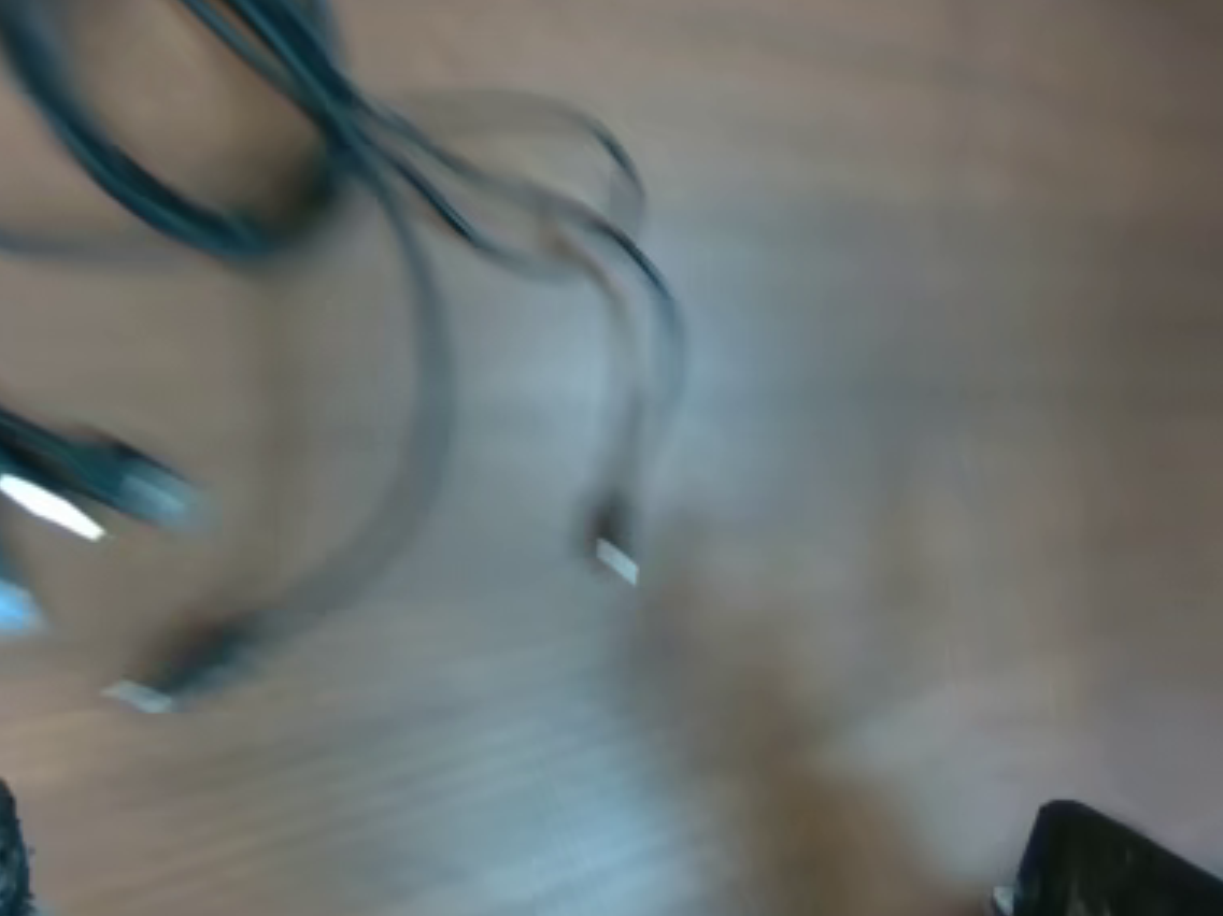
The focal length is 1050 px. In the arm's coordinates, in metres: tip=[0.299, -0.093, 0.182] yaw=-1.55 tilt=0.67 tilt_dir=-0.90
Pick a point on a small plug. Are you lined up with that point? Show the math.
Small plug: at (204, 656)
Going straight down, the gripper lands at: (110, 552)
Offset right in the image ≈ 0.023 m
Offset up in the image ≈ -0.029 m
Image right, in the arm's axes = (cos(yaw), sin(yaw)) = (cos(-1.55), sin(-1.55)) = (0.021, -1.000)
Image up, in the arm's axes = (-sin(yaw), cos(yaw)) = (1.000, 0.021)
Move = offset right × image right + offset up × image up = 0.023 × (0.021, -1.000) + (-0.029) × (1.000, 0.021) = (-0.029, -0.024) m
Target = tip + move = (0.299, -0.093) + (-0.029, -0.024) = (0.270, -0.117) m
Distance to move = √((-0.029)² + (-0.024)²) = 0.038 m
Lined up (within 0.02 m)? 0.038 ≥ 0.02, so no
